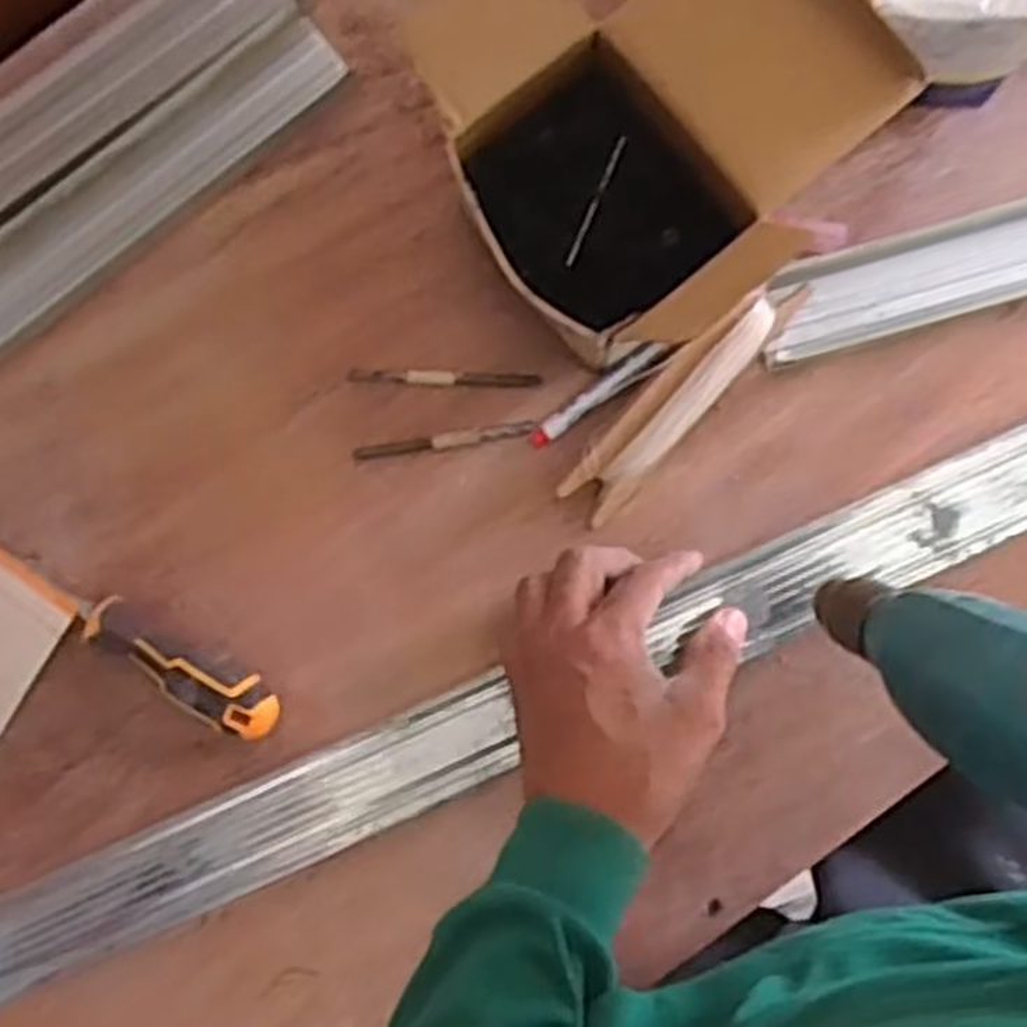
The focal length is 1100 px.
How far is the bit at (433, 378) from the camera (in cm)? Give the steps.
Opposite edges: (347, 376), (542, 380)
True size ~ 10.2 cm
Size in pixels = sqrt((542 - 347)**2 + (380 - 376)**2) = 195 px
Depth = focal length * true size / size in pixels = 1100 * 10.2 / 195 = 57.5 cm
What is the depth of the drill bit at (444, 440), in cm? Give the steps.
Opposite edges: (352, 456), (537, 427)
True size ~ 9.8 cm
Size in pixels = sqrt((537 - 352)**2 + (456 - 427)**2) = 187 px
Depth = focal length * true size / size in pixels = 1100 * 9.8 / 187 = 57.6 cm
